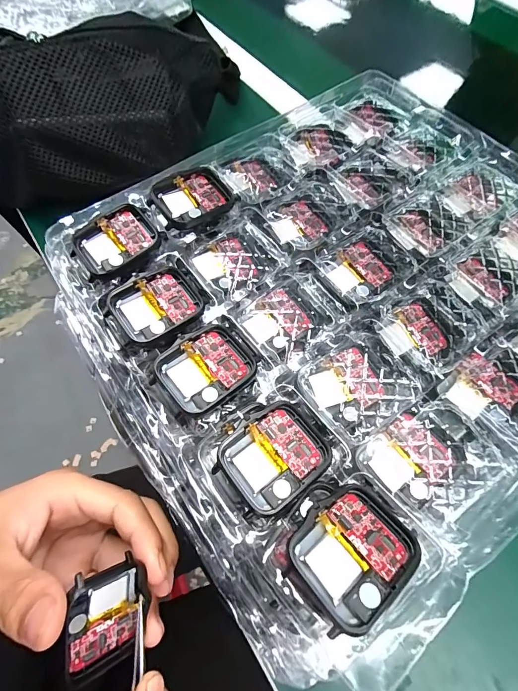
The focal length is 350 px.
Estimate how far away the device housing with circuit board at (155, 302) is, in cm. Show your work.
Endpoints: (121, 329), (199, 284)
Actual size ≈ 4.8 cm
Size in pixels = √((199 − 121)² + (329 − 284)²) = 90 px
Distance from the camera = focal length × actual size ÷ size in pixels = 350 × 4.8 ÷ 90 = 18.7 cm
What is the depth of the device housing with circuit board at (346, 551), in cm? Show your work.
Endpoints: (310, 508), (390, 604)
Actual size ≈ 4.7 cm
Size in pixels = √((390 − 310)² + (604 − 508)²) = 125 px
Distance from the camera = focal length × actual size ÷ size in pixels = 350 × 4.7 ÷ 125 = 13.2 cm
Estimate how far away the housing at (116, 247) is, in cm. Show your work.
Endpoints: (86, 276), (154, 228)
Actual size ≈ 4.8 cm
Size in pixels = √((154 − 86)² + (276 − 228)²) = 83 px
Distance from the camera = focal length × actual size ÷ size in pixels = 350 × 4.8 ÷ 83 = 20.2 cm
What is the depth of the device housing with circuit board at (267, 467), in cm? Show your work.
Endpoints: (237, 490), (310, 425)
Actual size ≈ 4.3 cm
Size in pixels = √((310 − 237)² + (490 − 425)²) = 98 px
Distance from the camera = focal length × actual size ÷ size in pixels = 350 × 4.3 ÷ 98 = 15.4 cm
